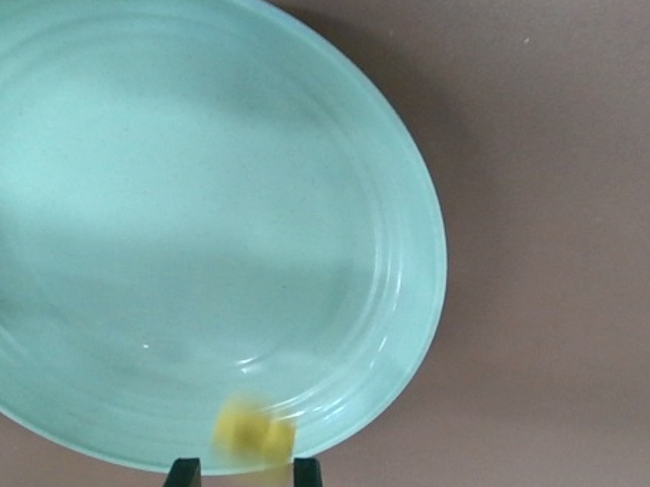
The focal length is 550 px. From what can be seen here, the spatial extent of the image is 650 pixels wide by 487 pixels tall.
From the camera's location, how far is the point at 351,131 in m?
0.177

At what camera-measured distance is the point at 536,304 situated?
220 mm

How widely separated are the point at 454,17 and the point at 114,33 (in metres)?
0.101

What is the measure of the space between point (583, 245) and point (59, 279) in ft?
0.653

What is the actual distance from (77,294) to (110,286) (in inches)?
0.58

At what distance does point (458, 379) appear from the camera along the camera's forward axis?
23.9cm

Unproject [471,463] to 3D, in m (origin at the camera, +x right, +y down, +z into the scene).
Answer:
(0.070, 0.106, 0.265)

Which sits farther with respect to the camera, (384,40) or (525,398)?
(525,398)

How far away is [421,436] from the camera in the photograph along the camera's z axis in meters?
0.257

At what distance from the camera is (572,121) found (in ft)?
0.609

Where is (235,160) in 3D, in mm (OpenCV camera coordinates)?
(-30, -28, 187)

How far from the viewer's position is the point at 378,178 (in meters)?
0.183

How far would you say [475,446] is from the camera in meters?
0.259

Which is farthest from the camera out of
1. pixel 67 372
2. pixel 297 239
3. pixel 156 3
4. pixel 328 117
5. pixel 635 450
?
pixel 635 450

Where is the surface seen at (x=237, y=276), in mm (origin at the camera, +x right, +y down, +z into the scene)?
(-34, 13, 209)

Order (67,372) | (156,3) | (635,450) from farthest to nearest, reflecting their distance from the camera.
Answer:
(635,450) > (67,372) > (156,3)

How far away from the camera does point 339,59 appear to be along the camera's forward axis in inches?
6.01

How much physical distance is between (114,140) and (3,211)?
5.4cm

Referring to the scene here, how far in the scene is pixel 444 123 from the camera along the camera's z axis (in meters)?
0.185

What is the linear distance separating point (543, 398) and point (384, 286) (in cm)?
9.9

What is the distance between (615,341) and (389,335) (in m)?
0.095

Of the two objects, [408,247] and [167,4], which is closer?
[167,4]

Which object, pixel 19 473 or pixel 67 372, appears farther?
pixel 19 473
